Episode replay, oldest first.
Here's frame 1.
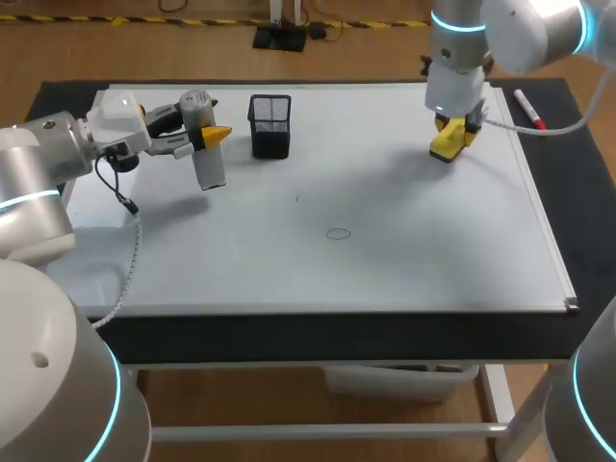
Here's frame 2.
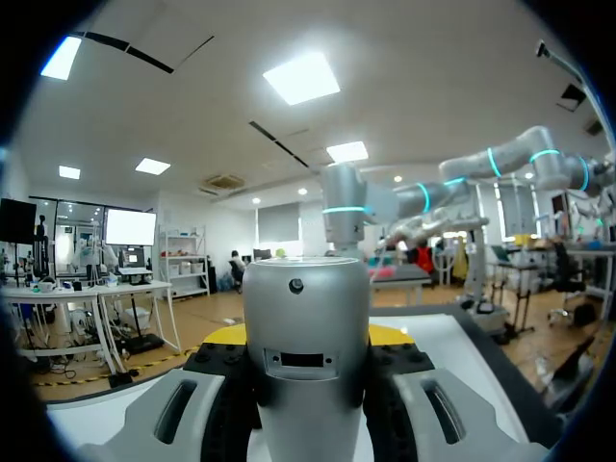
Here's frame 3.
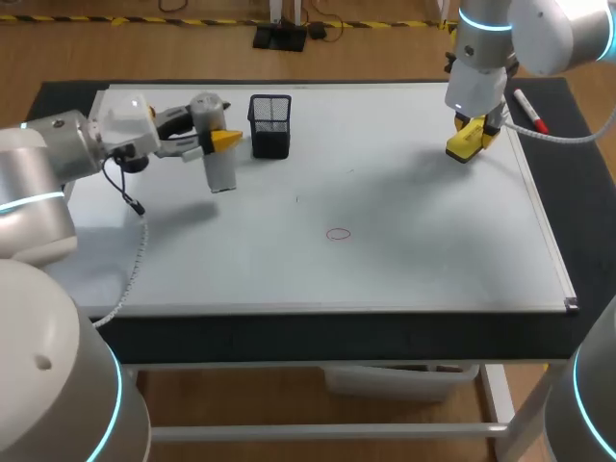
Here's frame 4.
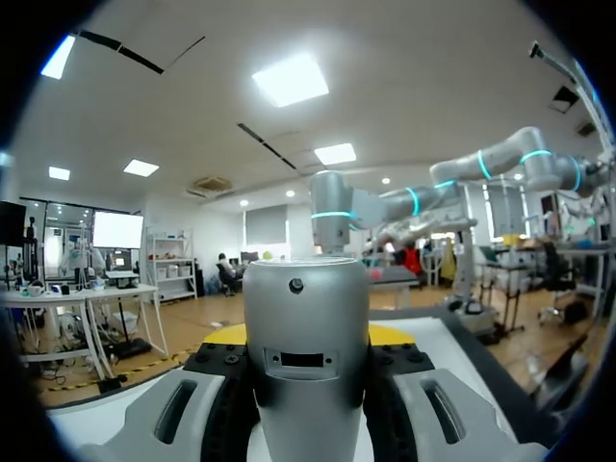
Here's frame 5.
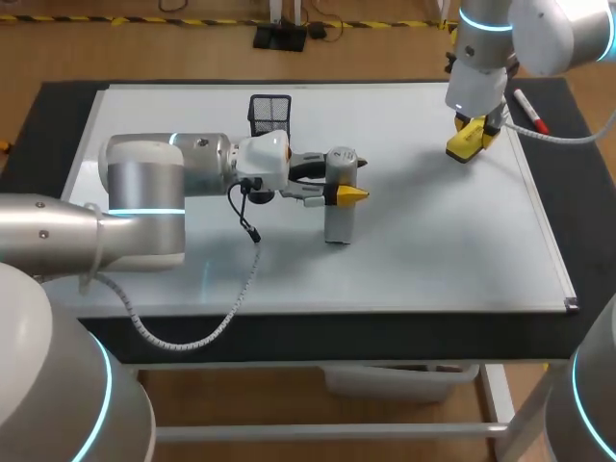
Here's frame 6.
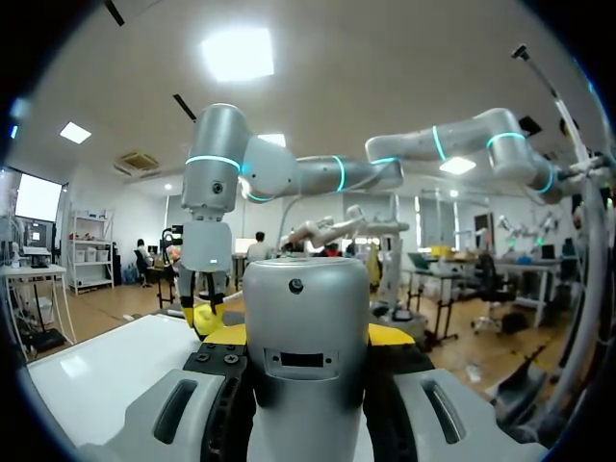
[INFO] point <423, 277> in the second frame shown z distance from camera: 4.7 feet
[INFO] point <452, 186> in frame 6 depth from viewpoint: 13.7 feet
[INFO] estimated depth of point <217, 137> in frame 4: 7.7 feet
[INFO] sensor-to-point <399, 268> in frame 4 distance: 7.4 feet
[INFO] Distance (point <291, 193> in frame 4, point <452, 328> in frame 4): 15.6 feet
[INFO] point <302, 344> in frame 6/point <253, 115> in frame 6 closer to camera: point <302, 344> in frame 6
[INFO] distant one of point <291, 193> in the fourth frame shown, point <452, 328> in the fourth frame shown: point <291, 193> in the fourth frame shown
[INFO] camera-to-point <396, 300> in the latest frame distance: 6.6 feet
